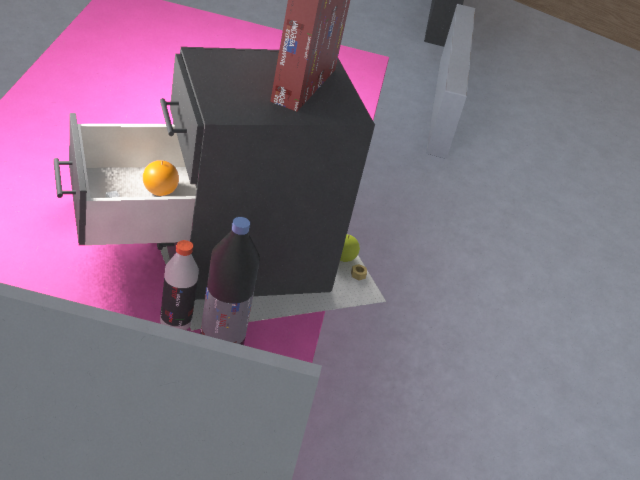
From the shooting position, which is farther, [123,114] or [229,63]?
[123,114]

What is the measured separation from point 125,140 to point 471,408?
4.458 feet

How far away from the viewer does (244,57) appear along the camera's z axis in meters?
1.846

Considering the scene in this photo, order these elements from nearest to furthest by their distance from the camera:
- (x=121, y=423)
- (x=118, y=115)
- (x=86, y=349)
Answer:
(x=86, y=349) → (x=121, y=423) → (x=118, y=115)

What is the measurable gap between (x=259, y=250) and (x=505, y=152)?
222.5 centimetres

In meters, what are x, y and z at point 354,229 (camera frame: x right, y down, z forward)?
(0.122, -0.037, 3.275)

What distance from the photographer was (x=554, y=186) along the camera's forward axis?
12.244ft

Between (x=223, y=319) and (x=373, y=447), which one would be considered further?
(x=373, y=447)

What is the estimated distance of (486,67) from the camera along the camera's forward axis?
443.7 centimetres

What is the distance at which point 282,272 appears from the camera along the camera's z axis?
6.310ft

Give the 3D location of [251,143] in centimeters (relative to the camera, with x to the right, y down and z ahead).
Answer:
(-12.5, -17.5, 168.7)

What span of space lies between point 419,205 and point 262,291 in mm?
1611

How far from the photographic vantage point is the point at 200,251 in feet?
5.987

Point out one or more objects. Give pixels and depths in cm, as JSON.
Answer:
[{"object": "bottle", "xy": [179, 288], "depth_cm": 175.5}]

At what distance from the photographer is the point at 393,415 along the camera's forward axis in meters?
2.642

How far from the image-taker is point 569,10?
4997 millimetres

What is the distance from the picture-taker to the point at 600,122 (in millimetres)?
4220

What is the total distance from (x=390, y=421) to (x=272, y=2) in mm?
2597
